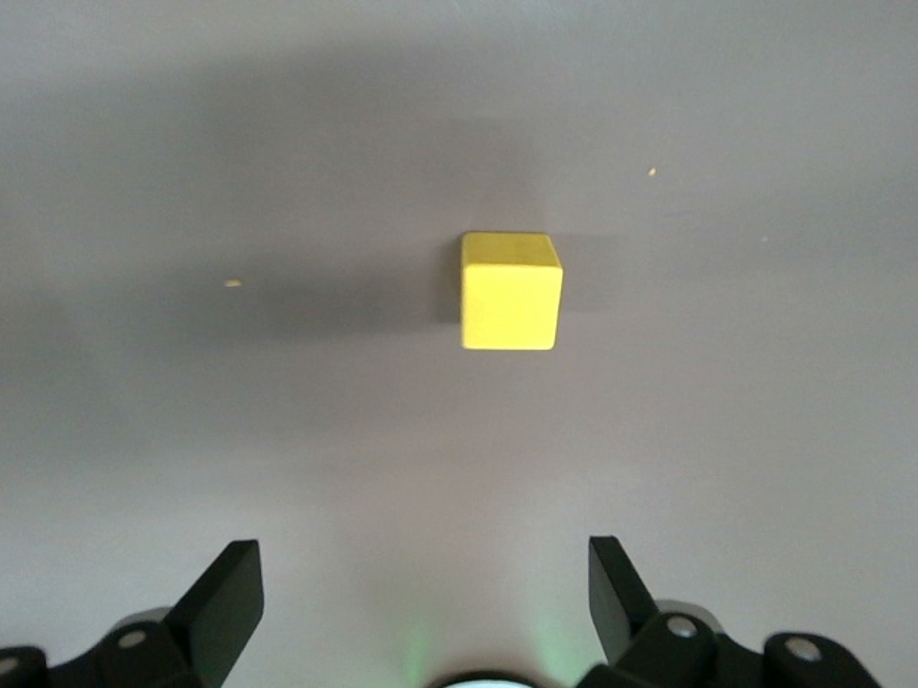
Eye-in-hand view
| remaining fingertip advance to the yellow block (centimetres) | 10.9 |
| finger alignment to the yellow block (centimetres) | right by 3.5 / up by 8.4 |
